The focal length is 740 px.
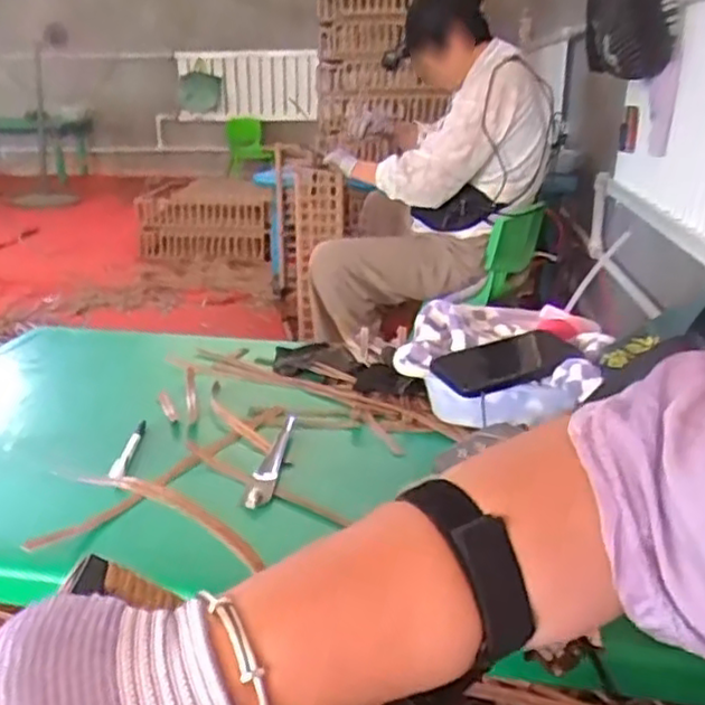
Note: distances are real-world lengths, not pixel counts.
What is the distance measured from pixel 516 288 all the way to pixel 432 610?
150.7cm

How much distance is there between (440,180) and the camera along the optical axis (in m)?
1.502

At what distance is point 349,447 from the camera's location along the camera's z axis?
0.804m

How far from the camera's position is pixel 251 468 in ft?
2.516

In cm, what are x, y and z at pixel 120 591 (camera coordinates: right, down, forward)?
(-13.3, 13.6, 42.5)

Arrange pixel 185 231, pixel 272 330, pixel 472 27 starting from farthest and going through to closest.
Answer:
pixel 185 231, pixel 272 330, pixel 472 27

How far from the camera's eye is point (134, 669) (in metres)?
0.266

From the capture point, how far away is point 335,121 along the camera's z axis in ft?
8.455

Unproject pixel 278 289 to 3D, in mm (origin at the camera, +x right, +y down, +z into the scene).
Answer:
(-248, -211, 2479)

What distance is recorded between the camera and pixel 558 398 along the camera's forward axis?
750 mm

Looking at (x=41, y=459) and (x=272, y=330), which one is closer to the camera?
(x=41, y=459)

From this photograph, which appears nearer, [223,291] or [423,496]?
[423,496]

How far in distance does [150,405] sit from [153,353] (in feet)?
0.480

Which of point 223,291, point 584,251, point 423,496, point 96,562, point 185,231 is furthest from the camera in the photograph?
point 185,231

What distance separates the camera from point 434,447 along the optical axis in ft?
2.574

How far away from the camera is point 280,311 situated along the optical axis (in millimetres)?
2363

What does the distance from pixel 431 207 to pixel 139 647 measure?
1385 millimetres

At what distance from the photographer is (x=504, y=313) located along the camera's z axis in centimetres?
89.6

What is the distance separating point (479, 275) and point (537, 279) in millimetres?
430

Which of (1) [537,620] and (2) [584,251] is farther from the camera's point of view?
(2) [584,251]

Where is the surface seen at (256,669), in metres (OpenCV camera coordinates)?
(-0.035, 0.116, 0.271)

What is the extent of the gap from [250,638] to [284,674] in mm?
18

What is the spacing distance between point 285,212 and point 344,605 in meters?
1.912
